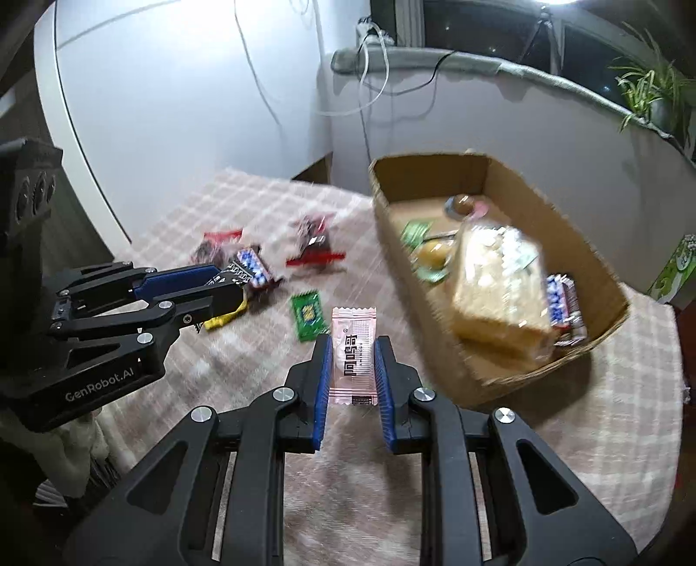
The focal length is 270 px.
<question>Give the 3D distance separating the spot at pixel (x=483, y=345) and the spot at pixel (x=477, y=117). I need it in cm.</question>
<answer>Close to 54.0 cm.</answer>
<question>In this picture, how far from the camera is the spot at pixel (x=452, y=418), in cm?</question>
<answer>Close to 6.4 cm.</answer>
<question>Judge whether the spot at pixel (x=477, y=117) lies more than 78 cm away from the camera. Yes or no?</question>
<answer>no</answer>
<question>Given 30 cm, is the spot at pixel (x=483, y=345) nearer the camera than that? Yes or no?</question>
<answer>yes</answer>
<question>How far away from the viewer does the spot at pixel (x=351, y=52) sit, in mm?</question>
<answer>It's 500 mm away.</answer>
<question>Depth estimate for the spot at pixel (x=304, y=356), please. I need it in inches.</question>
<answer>Approximately 7.7 in.</answer>
